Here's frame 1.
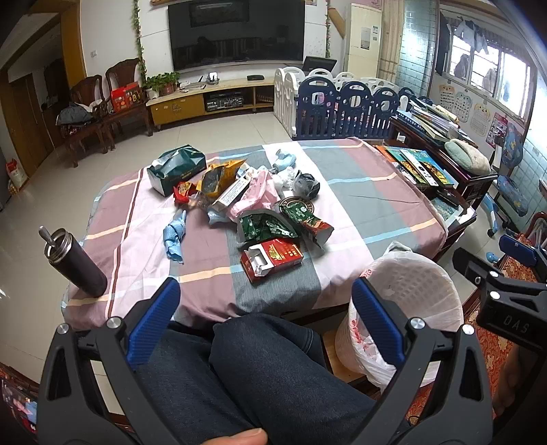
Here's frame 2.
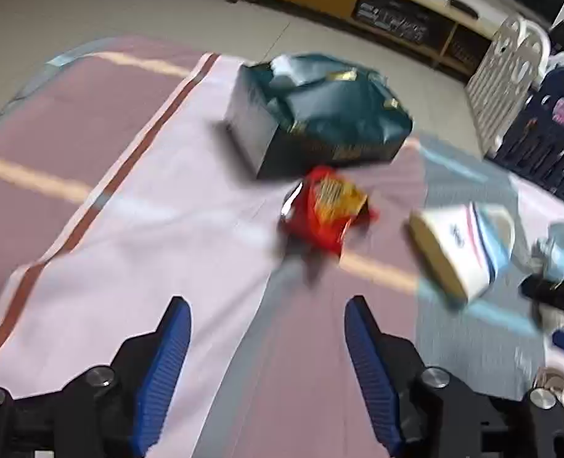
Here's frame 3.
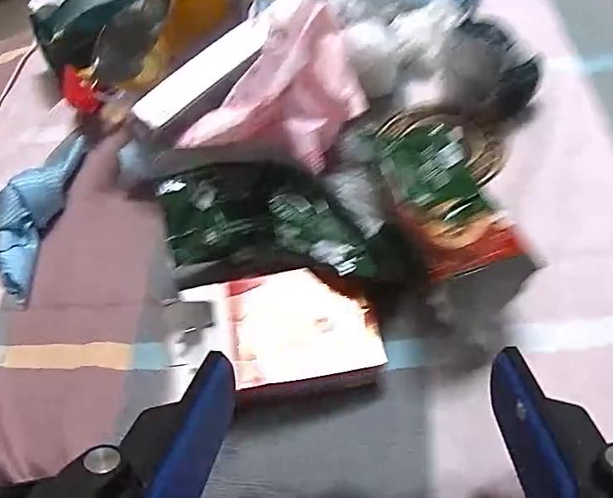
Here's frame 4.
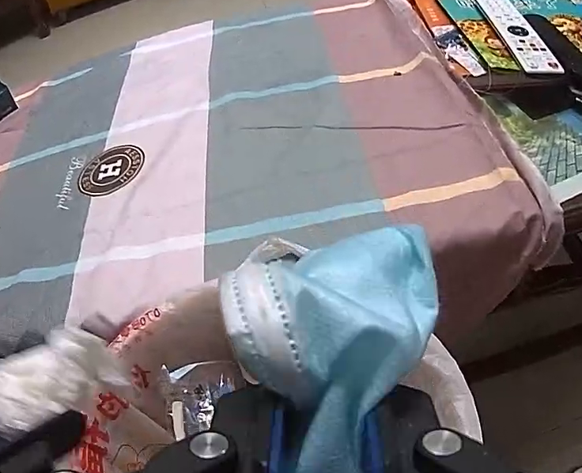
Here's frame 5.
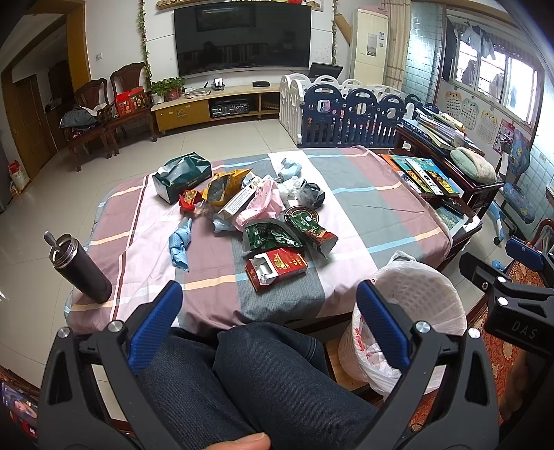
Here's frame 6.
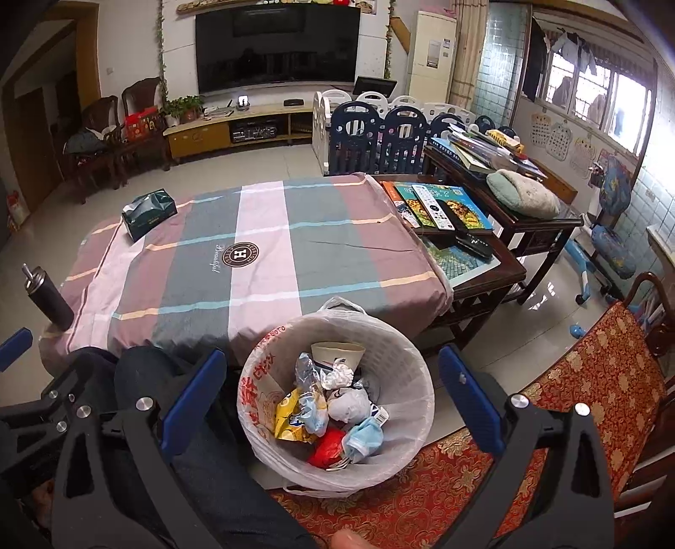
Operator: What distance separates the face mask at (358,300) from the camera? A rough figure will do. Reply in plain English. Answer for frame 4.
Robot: Around 10 cm.
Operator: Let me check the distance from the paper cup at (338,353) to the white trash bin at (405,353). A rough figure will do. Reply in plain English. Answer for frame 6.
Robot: approx 12 cm
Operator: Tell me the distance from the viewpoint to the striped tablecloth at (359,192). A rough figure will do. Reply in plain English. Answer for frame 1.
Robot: Somewhere near 54 cm.
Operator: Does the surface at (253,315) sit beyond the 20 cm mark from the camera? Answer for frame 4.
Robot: no
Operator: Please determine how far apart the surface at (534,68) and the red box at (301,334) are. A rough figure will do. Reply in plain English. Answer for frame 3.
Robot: I'd say 21 cm.
